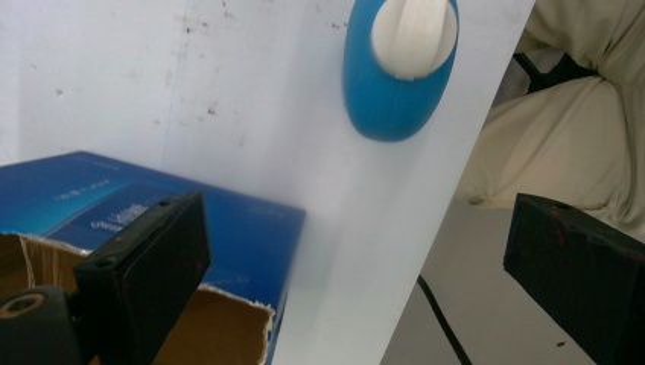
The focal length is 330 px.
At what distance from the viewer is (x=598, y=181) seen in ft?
1.36

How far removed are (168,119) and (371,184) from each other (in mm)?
215

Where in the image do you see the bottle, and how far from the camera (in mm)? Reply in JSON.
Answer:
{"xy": [399, 75], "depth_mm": 136}

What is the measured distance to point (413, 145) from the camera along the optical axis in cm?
32.2

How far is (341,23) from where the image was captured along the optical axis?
29.9cm

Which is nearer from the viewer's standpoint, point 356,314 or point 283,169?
point 283,169

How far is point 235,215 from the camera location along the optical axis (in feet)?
0.96

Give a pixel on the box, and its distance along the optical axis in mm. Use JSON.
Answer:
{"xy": [238, 234], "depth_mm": 259}

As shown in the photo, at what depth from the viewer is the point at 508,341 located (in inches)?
42.54

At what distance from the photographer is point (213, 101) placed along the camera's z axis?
12.70 inches

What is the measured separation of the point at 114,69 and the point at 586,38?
54.4cm

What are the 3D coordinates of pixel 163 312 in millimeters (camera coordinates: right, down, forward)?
(-36, 29, 73)

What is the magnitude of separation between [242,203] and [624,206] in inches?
18.61

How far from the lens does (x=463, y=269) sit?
1.00 m

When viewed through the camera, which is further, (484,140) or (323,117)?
(484,140)

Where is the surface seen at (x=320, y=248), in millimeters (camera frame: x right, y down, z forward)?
(-3, 70, 356)

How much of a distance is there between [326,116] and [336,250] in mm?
141

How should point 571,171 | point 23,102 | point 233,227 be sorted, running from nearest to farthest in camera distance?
point 233,227 → point 23,102 → point 571,171

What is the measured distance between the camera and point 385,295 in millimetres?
366
